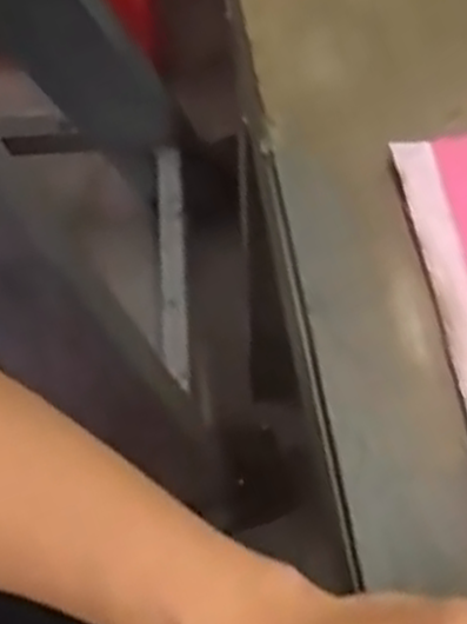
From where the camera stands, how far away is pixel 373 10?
0.489 meters

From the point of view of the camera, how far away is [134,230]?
3.777ft

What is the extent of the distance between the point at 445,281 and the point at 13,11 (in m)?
0.676

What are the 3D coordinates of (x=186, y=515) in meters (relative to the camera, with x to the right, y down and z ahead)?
(-0.017, 0.077, 0.374)

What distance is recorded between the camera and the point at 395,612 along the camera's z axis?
0.341 meters

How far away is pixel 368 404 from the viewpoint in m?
0.402

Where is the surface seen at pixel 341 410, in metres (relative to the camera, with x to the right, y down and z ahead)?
(0.047, 0.042, 0.403)

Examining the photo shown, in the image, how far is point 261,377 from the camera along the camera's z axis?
1.101 m

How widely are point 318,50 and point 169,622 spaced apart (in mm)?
286

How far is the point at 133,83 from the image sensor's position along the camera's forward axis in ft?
3.407

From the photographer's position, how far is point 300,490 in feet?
3.737

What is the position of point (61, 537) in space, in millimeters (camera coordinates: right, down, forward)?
(-61, 82, 364)

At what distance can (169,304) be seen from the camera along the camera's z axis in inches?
39.80

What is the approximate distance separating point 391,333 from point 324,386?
0.038 m

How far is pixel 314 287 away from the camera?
16.69 inches

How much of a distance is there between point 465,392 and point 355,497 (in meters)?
0.064
